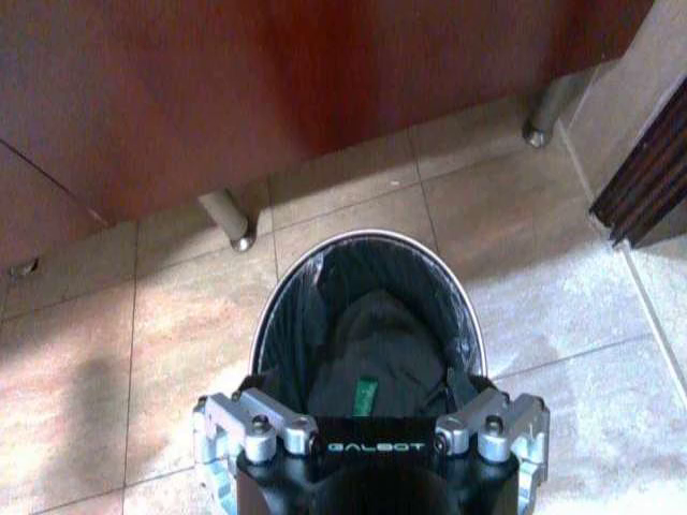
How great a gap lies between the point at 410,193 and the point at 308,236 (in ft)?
0.741

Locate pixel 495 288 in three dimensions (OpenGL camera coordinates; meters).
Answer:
(0.278, -0.033, -0.652)

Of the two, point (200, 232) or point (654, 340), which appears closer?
point (654, 340)

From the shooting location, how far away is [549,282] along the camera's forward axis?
25.18 inches

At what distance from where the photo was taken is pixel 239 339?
2.288 ft

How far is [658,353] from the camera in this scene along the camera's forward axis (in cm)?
58.0

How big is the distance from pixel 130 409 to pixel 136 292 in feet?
0.615

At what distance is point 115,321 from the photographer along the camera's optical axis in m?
0.748

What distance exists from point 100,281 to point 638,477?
105.9 centimetres

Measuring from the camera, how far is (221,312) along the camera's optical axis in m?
0.719

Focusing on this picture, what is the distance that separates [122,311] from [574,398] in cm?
89.1

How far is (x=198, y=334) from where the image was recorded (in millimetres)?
713

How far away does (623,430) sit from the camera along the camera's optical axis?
0.556 m

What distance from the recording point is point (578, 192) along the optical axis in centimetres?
67.4

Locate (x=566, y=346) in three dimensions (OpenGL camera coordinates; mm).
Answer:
(383, -107, -605)
